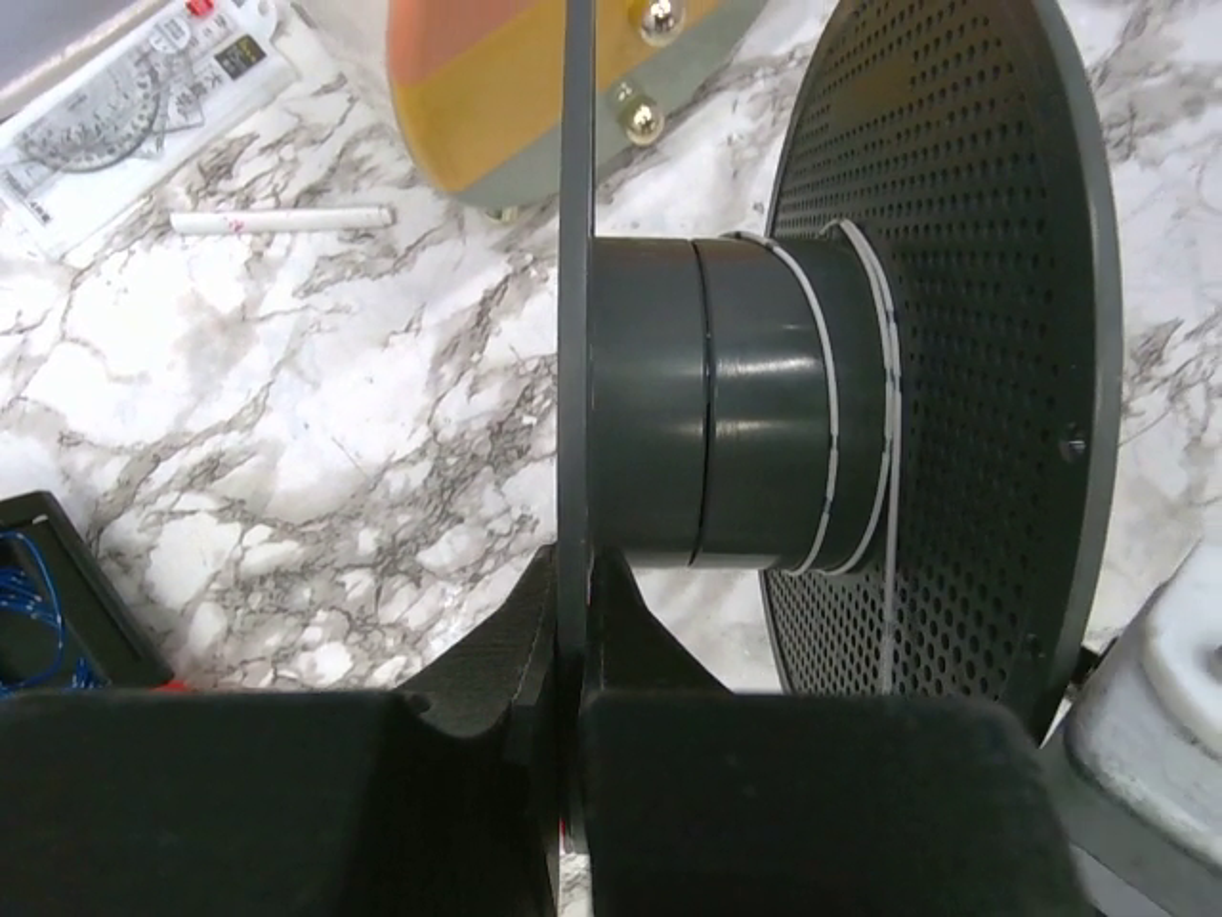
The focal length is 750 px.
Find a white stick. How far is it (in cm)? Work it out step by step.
Location: (337, 218)
Edge pixels: (170, 224), (394, 217)
Size in the image = √((394 − 170)² + (224 − 217)²) = 224 px
Real size ≈ 12.5 cm
Depth = focal length × real size / size in the image = 750 × 12.5 / 224 = 41.9 cm
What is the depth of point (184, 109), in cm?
43.0
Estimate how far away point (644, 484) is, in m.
0.155
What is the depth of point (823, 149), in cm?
20.2
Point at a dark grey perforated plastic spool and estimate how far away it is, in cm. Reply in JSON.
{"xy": [944, 132], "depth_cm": 14.7}
